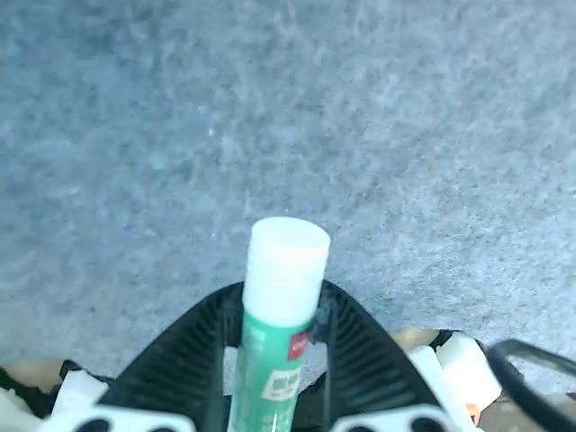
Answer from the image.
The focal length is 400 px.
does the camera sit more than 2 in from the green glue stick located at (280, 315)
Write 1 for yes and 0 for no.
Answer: 1
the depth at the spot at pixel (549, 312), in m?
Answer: approx. 0.25 m
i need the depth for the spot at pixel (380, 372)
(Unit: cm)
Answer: approx. 9 cm
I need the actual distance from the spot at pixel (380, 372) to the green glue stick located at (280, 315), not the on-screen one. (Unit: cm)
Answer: approx. 3 cm
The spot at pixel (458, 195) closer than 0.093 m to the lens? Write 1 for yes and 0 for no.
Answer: 0
